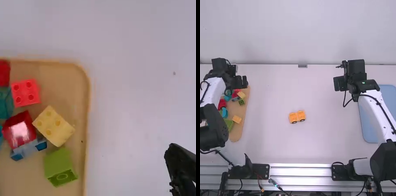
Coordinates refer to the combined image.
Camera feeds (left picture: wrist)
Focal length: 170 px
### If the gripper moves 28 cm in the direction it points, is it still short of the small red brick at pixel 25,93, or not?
no

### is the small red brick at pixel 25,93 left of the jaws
yes

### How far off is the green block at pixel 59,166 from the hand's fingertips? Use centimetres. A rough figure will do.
12 cm

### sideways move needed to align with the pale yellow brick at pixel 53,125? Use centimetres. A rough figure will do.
3 cm left

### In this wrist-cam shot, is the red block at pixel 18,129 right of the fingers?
no

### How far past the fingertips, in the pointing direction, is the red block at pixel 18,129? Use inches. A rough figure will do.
4 in

